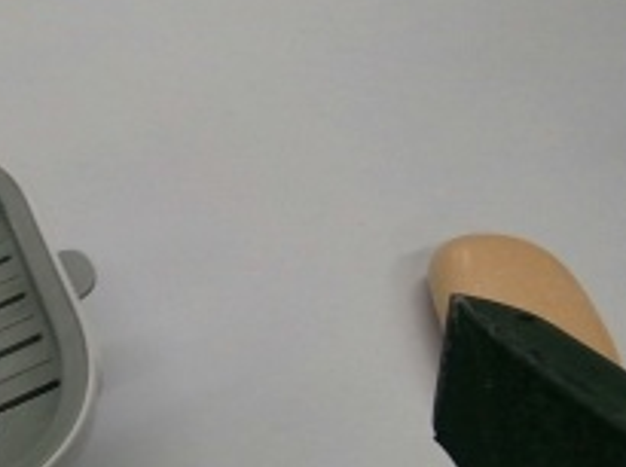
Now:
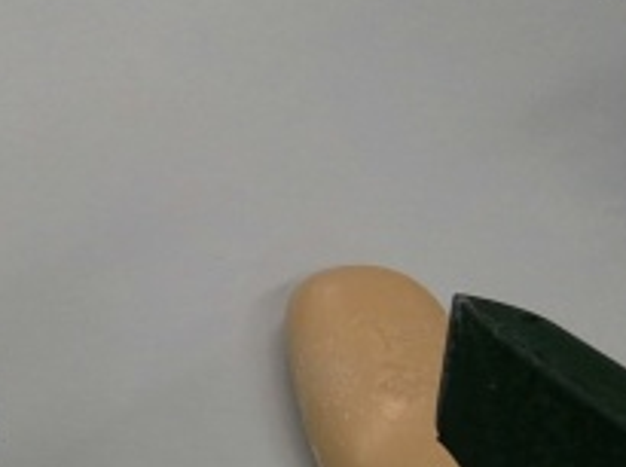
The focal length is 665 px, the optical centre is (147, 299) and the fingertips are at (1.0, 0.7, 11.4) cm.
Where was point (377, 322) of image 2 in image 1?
[516, 282]
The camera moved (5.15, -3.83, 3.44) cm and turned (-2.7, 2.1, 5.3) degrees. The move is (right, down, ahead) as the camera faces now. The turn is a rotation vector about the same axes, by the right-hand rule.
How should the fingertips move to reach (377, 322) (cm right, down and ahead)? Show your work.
Same point in image 1: (516, 282)
Lens distortion: small
Without the rotation = (516, 282) rotated by (2.7, -2.1, -5.3) degrees = (481, 219)
Disparity in x = 481 − 377 = 104 px
Pixels from centre = 481 − 147 = 334 px
Depth = (focal length × move right − pixels from centre × move ahead) ÷ disparity = (665 × 5.15 − 334 × 3.44) ÷ 104 = (3424.75 − 1148.96) ÷ 104 = 2275.79 ÷ 104 = 21.9 cm
Right of the camera = (x − centre x) × depth ÷ focal length = (377 − 147) × 21.9 ÷ 665 = 7.6 cm
Down from the camera = (y − centre y) × depth ÷ focal length = (322 − 299) × 21.9 ÷ 665 = 0.8 cm
Offset = (right, down, depth) − fingertips = (7.6, 0.8, 21.9) − (1.0, 0.7, 11.4) = (6.6, 0.1, 10.5) cm
Is that point where the fingertips would close? no
